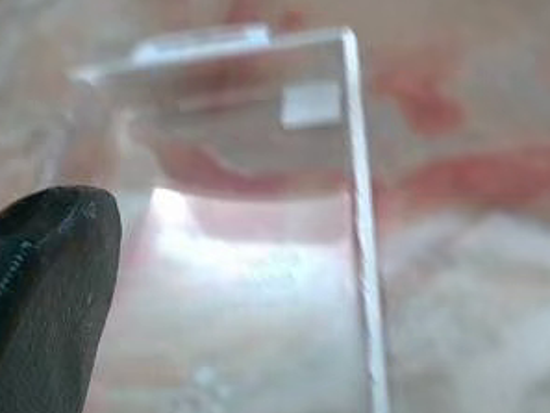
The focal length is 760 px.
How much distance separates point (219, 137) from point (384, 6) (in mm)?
90

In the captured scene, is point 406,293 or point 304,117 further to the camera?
point 304,117

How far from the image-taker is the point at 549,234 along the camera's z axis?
0.19 m

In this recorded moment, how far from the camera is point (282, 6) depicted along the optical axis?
30.2 cm

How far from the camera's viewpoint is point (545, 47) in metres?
0.24

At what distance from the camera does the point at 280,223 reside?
0.21m

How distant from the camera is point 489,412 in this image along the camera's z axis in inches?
6.09

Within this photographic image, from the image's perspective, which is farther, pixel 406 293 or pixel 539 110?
pixel 539 110

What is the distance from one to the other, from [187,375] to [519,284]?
0.264 feet

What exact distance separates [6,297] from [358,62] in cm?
20.7

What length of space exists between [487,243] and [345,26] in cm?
12.2

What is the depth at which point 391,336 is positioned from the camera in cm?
17.4

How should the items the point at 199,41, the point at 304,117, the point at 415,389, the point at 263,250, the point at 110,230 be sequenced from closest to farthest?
the point at 110,230, the point at 415,389, the point at 263,250, the point at 304,117, the point at 199,41

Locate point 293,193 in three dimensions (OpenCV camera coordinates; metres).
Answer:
(0.005, -0.004, 0.219)

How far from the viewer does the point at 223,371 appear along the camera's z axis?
0.18m

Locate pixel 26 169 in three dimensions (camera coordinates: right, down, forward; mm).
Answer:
(-84, -13, 257)

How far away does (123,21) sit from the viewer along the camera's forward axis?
0.33 meters

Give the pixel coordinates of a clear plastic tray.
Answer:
(243,273)
